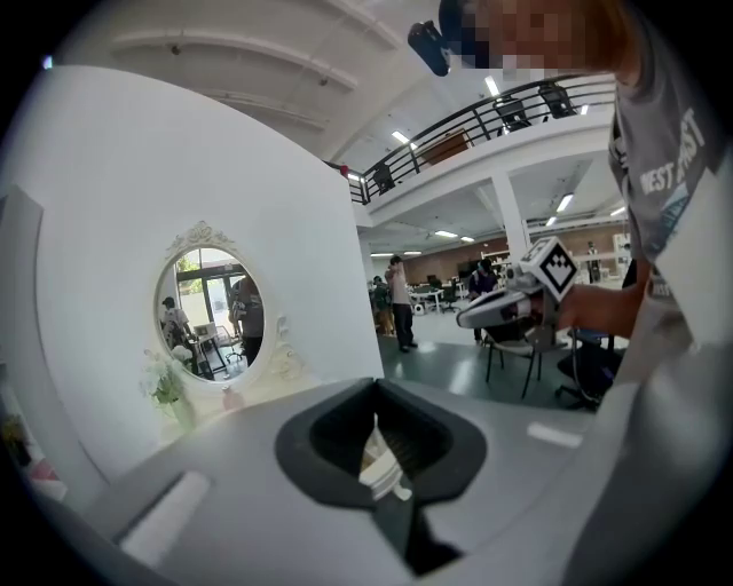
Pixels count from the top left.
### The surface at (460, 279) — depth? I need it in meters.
4.85 metres

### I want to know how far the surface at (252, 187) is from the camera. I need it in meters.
0.69 metres

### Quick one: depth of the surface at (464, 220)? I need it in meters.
4.10 metres

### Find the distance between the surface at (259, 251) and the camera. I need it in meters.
0.71 metres

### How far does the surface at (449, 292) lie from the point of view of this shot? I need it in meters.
5.11 metres

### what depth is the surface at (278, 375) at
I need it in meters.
0.71 metres

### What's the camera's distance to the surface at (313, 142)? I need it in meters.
4.12 metres

